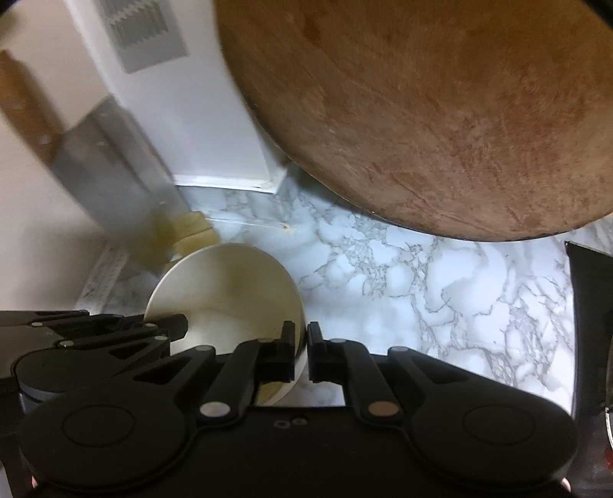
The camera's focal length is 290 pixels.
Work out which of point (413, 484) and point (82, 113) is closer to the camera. point (413, 484)
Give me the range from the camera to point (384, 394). 6.3 cm
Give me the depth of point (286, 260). 29.5 cm
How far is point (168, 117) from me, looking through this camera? 22.5 cm
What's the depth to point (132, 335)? 12.9 cm
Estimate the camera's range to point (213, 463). 4.0 cm
